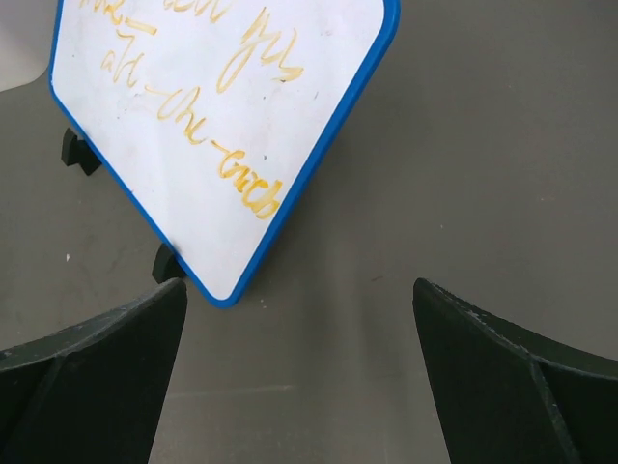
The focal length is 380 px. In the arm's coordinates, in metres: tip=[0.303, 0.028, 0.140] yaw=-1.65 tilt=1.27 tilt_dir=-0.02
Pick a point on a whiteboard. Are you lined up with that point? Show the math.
Whiteboard: at (213, 103)
Spot straight below the gripper: (336, 331)
Error right in the picture: about -0.059 m
Error up in the picture: about 0.123 m
Picture right, in the arm's axes = (cos(yaw), sin(yaw)) = (cos(-1.65), sin(-1.65)) = (-0.079, -0.997)
Picture up, in the arm's axes = (-sin(yaw), cos(yaw)) = (0.997, -0.079)
Move = error right * picture right + error up * picture up = -0.059 * (-0.079, -0.997) + 0.123 * (0.997, -0.079) = (0.127, 0.049) m
New position = tip + move = (0.303, 0.028) + (0.127, 0.049) = (0.430, 0.077) m
Length of the move = sqrt(0.127^2 + 0.049^2) = 0.136 m
Lined up (within 0.02 m)? 0.136 >= 0.02, so no
